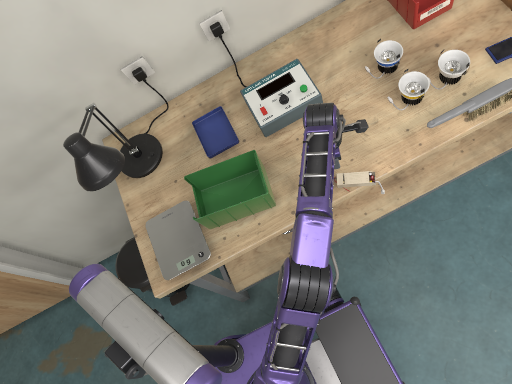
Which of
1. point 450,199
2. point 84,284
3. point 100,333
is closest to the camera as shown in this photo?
point 84,284

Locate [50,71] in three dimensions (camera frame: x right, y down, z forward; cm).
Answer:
(-61.0, -35.8, 125.5)

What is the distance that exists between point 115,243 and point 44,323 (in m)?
0.63

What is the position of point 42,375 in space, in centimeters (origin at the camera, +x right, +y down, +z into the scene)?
(-116.3, 100.0, 230.2)

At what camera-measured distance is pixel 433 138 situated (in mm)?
1257

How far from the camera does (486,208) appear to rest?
6.565ft

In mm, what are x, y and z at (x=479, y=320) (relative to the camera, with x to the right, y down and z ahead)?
(980, 563, 1853)

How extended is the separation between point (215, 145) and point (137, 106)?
1.103 feet

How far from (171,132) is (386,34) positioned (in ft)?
2.66

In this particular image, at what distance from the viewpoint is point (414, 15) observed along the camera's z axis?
4.380 ft

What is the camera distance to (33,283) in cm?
209.7

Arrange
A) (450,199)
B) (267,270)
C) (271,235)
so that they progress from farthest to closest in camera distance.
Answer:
(450,199)
(267,270)
(271,235)

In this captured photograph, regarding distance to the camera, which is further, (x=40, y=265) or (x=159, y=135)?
(x=40, y=265)

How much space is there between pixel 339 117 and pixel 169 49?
73.2cm

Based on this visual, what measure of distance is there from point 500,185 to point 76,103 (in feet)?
6.19

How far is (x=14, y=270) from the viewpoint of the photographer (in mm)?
1884

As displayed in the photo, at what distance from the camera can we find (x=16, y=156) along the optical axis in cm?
148.3

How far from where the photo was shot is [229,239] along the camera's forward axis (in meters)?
1.32

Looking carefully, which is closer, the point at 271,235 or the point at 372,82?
the point at 271,235

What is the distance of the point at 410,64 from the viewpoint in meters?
1.36

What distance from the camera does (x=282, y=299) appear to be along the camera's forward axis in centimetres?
74.8

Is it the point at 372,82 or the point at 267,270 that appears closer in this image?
the point at 372,82

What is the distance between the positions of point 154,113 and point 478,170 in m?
1.56
